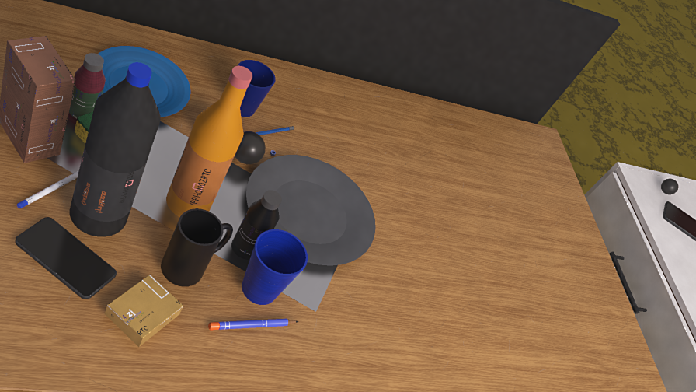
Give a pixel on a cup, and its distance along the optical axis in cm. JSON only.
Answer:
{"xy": [277, 258], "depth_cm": 120.2}

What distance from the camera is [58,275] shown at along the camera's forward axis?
1.074m

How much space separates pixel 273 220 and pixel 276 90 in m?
0.449

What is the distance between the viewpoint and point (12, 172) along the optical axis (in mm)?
1160

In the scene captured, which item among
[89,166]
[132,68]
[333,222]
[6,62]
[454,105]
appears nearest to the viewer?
[132,68]

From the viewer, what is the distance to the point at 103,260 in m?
1.120

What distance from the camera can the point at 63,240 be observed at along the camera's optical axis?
1112 millimetres

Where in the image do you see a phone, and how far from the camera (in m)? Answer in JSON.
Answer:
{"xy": [66, 257], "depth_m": 1.096}

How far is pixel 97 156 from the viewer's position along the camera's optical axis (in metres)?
1.030

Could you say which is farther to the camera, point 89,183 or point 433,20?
point 433,20

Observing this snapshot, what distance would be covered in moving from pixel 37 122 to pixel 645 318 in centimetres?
131.3

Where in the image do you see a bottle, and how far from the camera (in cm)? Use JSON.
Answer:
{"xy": [87, 86], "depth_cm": 121.0}

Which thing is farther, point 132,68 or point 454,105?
point 454,105

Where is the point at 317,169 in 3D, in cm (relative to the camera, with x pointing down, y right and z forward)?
(-5.0, -5.9, 142.8)

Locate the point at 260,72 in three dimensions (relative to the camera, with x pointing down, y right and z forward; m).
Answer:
(-0.239, -0.170, 1.446)

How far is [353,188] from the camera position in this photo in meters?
1.434

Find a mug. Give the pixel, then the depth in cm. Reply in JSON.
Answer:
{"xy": [189, 254], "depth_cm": 109.7}

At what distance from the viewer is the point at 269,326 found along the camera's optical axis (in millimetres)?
1168

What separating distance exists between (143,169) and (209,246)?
0.147 m

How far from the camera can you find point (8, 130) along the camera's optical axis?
1.191m

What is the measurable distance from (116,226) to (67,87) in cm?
22.2
